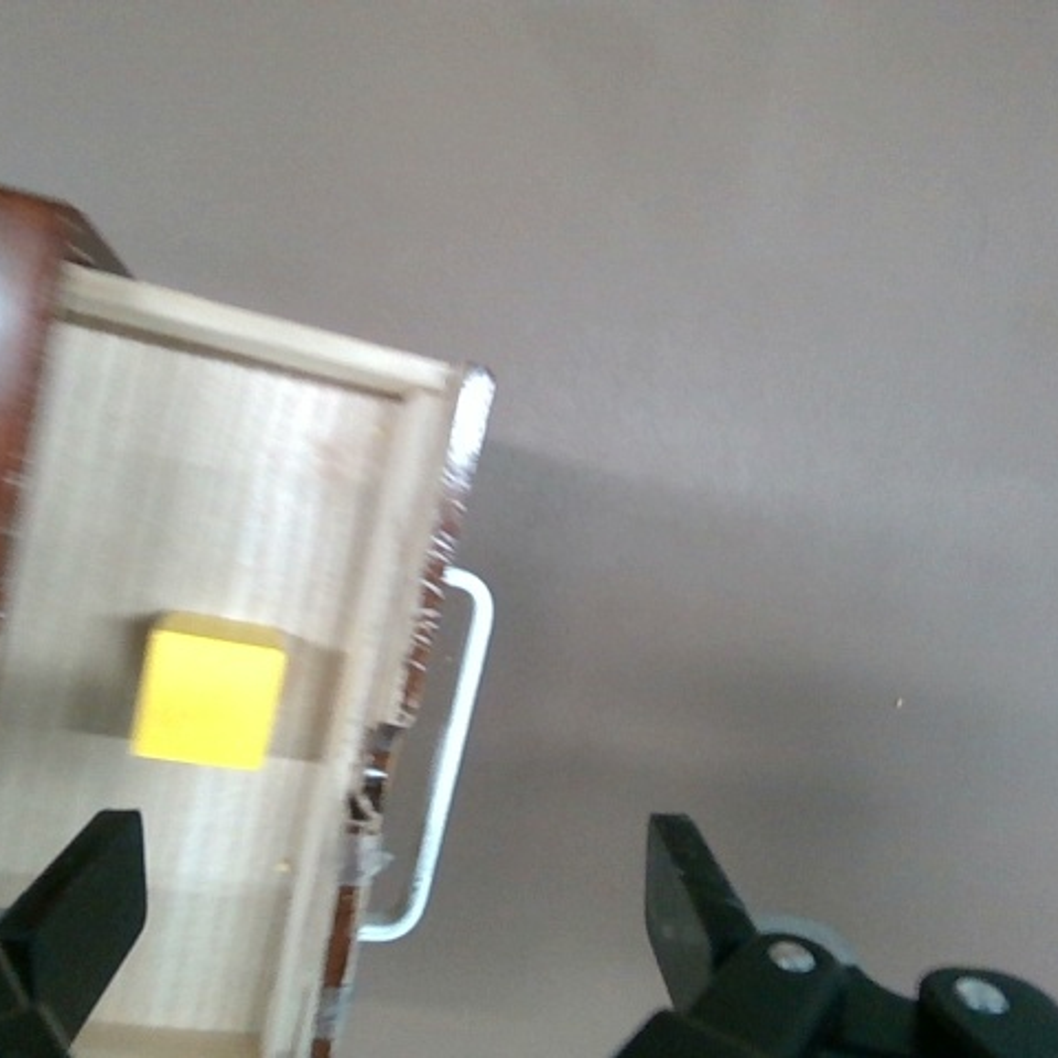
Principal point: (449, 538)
[request] xyz of the white handle relative to the camera, in m, axes x right, y down, z forward.
[reply] (-0.036, 0.236, 0.520)
